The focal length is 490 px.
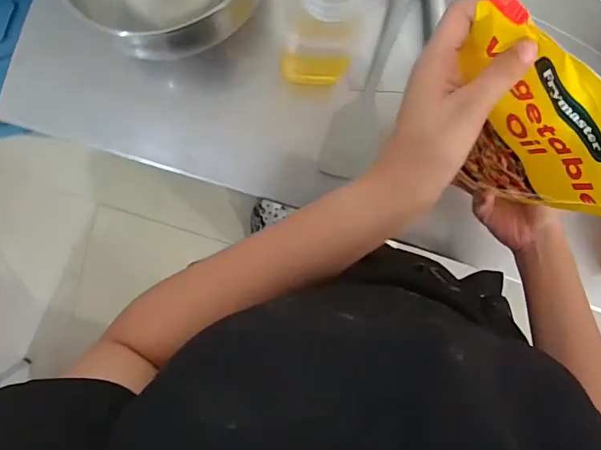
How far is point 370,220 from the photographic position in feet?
0.872

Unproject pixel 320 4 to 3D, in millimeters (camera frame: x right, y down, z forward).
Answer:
(16, -155, 319)

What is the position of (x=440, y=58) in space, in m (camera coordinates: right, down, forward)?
(0.079, -0.093, 0.254)

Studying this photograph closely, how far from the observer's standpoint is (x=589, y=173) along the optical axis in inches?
9.97

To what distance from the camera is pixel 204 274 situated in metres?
0.291

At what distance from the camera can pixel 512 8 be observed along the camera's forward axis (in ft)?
0.693

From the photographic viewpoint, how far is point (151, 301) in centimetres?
30.4

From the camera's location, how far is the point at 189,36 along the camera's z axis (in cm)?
43.9

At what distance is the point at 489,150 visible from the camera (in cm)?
32.3

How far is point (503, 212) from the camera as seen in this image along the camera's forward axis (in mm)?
431

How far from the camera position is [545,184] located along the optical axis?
0.293 metres

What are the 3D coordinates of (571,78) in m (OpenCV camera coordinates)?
(0.143, -0.077, 0.222)
